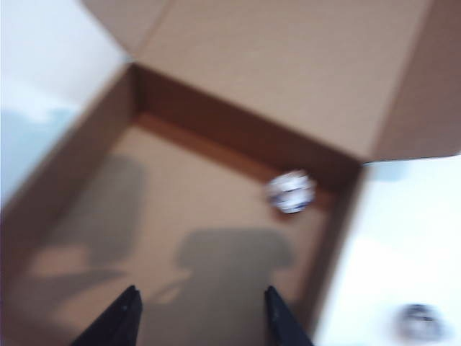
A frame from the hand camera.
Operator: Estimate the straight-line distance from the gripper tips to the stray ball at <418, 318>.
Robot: 0.22 meters
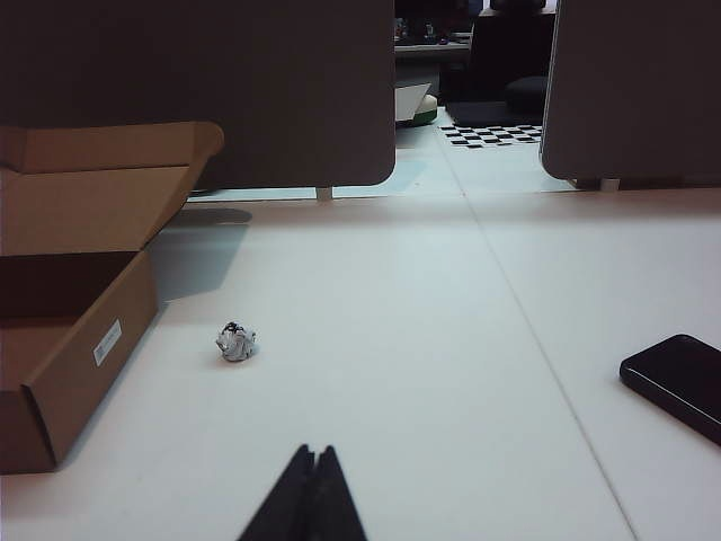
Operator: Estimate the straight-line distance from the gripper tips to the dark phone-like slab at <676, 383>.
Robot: 0.33 meters
